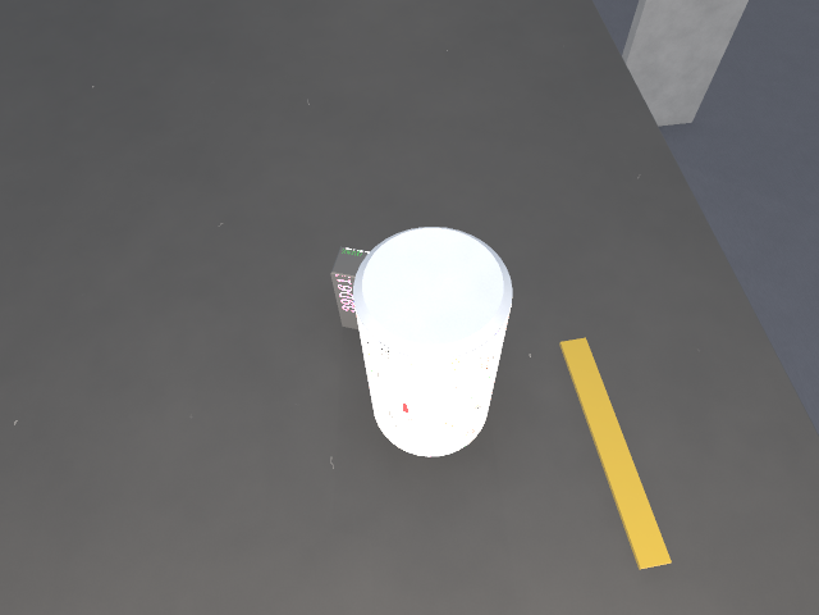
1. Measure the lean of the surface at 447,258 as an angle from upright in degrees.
90
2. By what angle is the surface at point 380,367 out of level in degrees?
90
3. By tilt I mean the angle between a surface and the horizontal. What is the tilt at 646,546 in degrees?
0
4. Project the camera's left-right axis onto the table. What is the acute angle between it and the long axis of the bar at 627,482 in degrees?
80
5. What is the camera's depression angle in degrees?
57
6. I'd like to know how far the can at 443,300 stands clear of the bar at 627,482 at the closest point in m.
0.05
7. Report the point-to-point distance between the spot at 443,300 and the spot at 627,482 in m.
0.16
